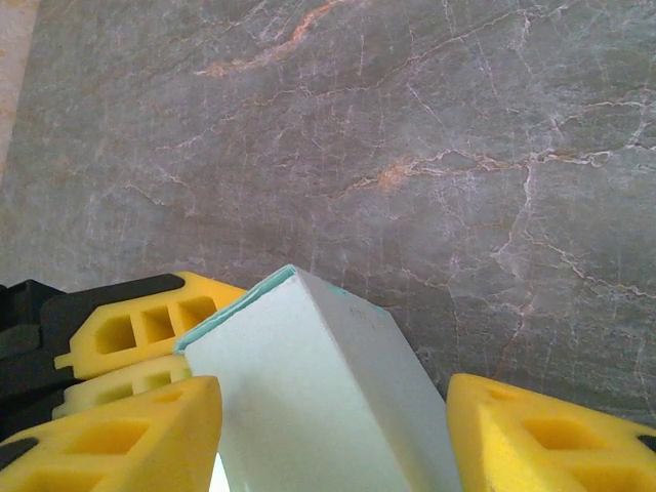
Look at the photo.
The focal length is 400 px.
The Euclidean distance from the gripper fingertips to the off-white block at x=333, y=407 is 0.3 centimeters.
